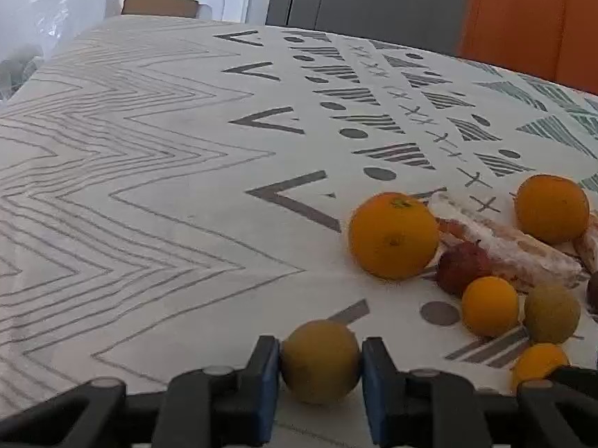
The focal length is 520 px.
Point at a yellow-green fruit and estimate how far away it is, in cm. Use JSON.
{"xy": [320, 361], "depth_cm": 13.8}
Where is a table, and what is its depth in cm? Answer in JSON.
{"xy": [87, 209], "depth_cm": 20.8}
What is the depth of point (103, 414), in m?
0.080
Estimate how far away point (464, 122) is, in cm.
37.0
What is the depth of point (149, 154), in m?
0.250
